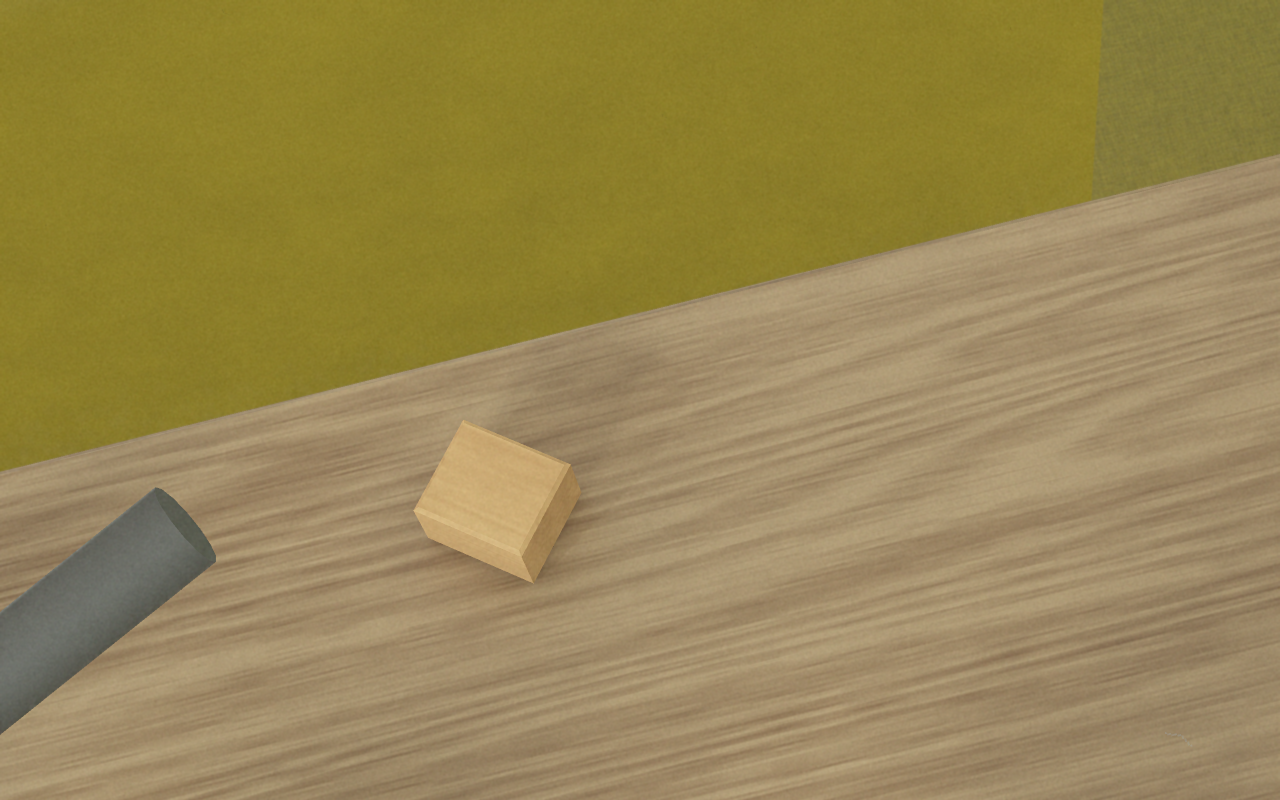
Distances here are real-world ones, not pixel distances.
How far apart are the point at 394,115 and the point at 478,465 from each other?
56.3 cm

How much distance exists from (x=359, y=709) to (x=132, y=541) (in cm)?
8.4

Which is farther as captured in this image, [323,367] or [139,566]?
[323,367]

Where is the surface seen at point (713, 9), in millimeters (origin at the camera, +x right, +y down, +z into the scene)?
(32, -171, 1184)

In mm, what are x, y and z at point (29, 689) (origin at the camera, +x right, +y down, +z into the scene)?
(-138, 66, 614)

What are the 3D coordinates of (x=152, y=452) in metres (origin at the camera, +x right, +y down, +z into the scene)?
(-0.126, 0.014, 0.702)

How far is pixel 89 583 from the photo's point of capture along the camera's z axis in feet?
2.003

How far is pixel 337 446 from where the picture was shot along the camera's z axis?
27.41 inches

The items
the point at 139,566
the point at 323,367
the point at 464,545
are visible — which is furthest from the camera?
the point at 323,367

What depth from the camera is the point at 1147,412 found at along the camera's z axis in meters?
0.673

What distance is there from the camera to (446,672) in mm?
667

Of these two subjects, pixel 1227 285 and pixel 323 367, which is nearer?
pixel 1227 285

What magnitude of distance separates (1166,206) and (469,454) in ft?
0.623

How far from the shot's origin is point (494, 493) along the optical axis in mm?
663

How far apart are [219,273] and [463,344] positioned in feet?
0.541

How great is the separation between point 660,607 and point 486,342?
2.505 feet

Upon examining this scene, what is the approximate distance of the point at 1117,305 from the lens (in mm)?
685

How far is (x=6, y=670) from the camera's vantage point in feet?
2.006

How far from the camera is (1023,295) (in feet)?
2.263

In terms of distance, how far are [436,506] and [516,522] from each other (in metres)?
0.021

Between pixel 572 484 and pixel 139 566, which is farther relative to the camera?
pixel 572 484

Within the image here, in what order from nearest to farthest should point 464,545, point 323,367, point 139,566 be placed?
point 139,566 → point 464,545 → point 323,367

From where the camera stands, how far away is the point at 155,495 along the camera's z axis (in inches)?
24.20
